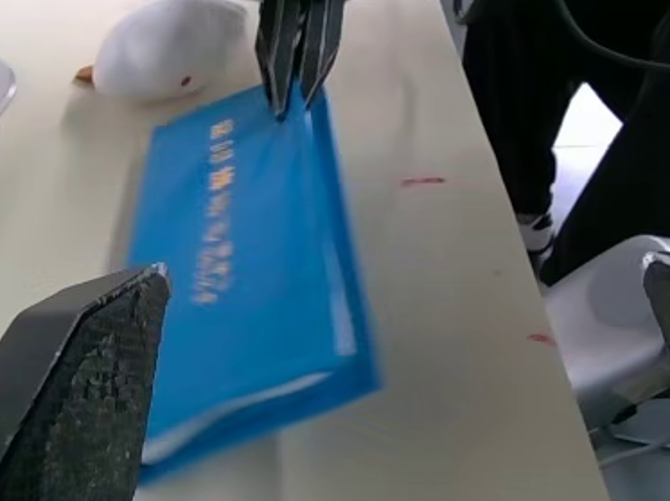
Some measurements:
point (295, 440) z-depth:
23.8 centimeters
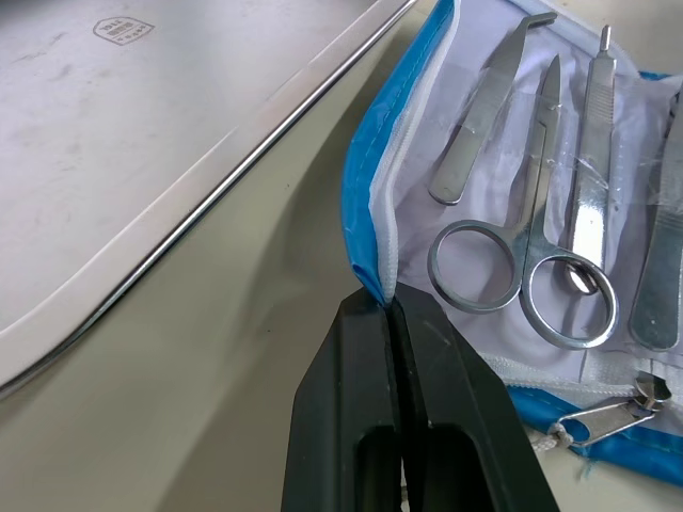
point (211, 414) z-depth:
9.6 centimeters
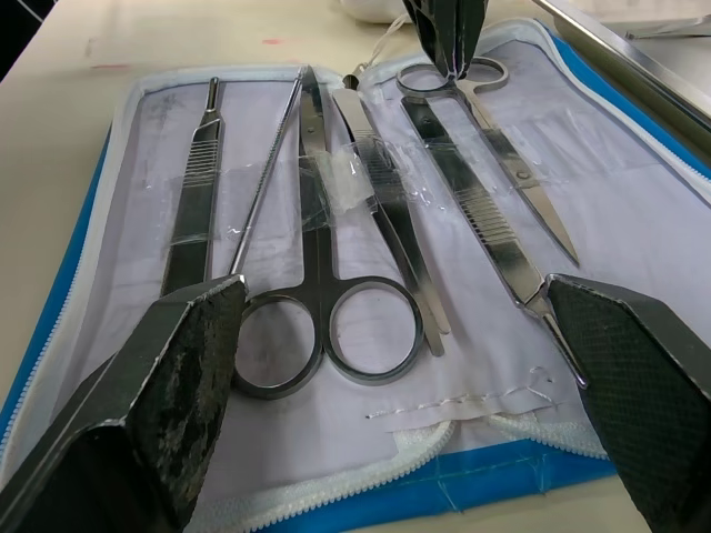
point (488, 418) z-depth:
8.6 centimeters
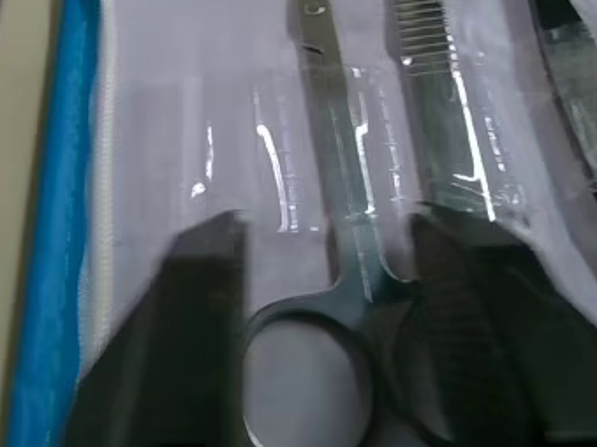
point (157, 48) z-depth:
13.0 centimeters
